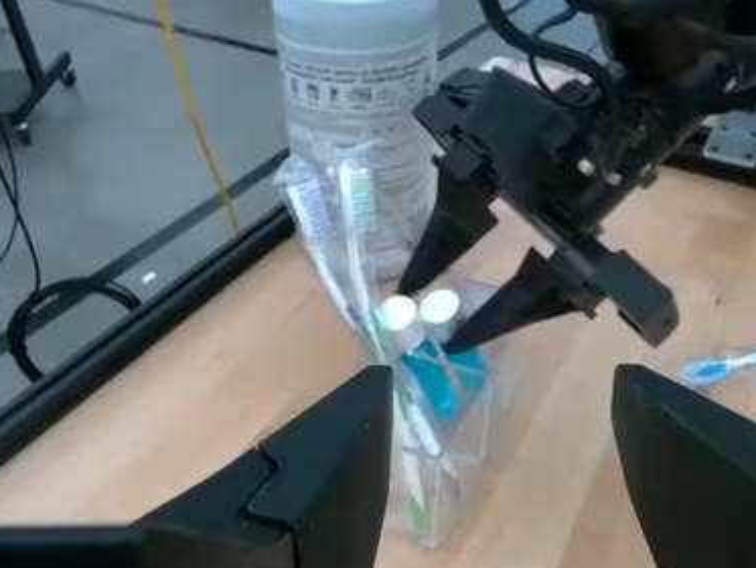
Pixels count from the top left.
How far forward must the end effector still travel before its fingertips draw even with the toothbrush near x=706, y=370?
29.3 centimetres.
Which side of the fingers is the toothbrush near x=706, y=370 on, and how far over?
16.7 centimetres to the right.
